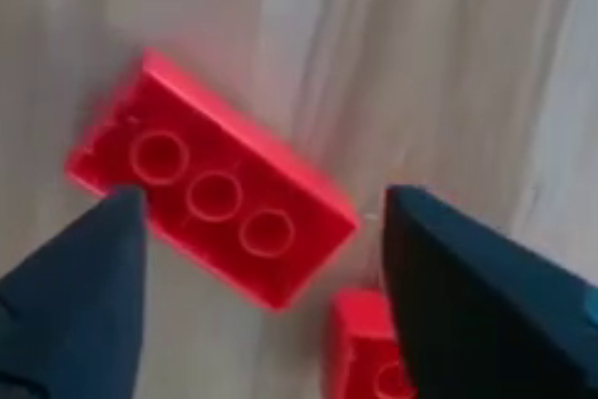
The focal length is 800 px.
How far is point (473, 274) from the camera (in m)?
0.08
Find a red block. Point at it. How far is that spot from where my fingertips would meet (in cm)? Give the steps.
Where the fingertips would meet: pixel (275, 220), depth: about 10.9 cm
Red block: pixel (249, 213), depth: about 18.8 cm
Ahead = object depth - fingertip depth = 18.8 - 10.9 = 7.9 cm
Right of the fingertips: about 0.2 cm
Down from the fingertips: about 1.2 cm
Distance = sqrt(ahead^2 + right^2 + down^2) = sqrt(7.9^2 + 0.2^2 + 1.2^2) = 8.0 cm
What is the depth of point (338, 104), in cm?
20.4
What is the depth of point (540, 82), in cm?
20.6
